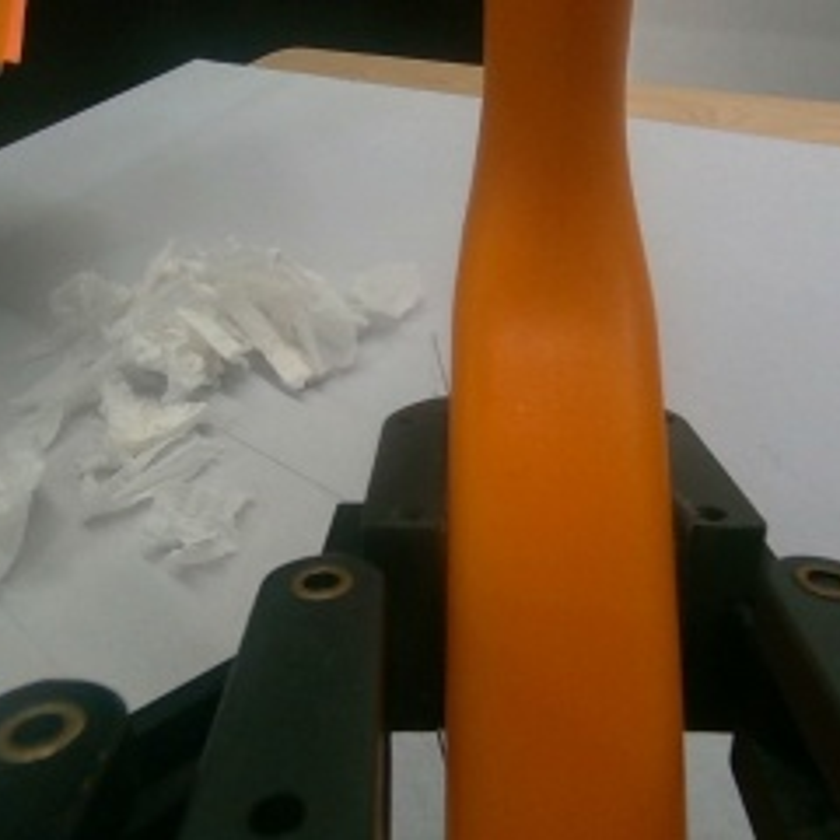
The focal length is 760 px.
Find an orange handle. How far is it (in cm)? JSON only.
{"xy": [561, 603], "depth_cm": 7.1}
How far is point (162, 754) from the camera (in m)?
0.064
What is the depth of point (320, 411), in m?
0.287
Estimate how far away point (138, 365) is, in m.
0.312
